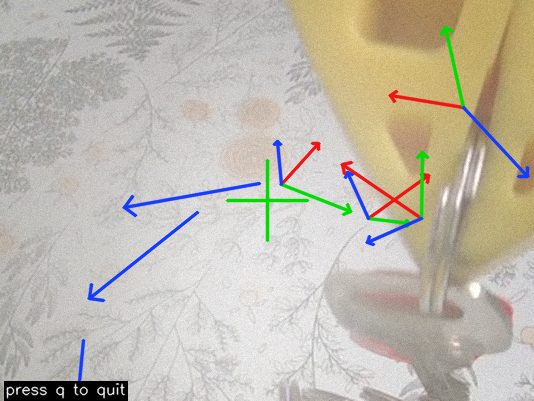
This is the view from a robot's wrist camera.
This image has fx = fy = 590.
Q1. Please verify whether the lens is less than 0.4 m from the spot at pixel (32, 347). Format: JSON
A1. {"result": true}

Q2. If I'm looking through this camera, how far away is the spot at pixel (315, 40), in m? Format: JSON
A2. {"result_m": 0.065}

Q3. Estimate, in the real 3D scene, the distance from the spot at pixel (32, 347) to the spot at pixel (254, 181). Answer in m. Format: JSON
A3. {"result_m": 0.144}

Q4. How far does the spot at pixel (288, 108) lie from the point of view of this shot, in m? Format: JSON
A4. {"result_m": 0.379}

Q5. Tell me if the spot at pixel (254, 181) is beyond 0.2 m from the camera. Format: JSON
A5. {"result": true}

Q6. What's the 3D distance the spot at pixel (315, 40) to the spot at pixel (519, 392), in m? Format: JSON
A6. {"result_m": 0.233}

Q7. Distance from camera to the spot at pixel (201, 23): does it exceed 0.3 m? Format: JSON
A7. {"result": true}

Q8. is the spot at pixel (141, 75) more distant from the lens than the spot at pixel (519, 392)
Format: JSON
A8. {"result": true}

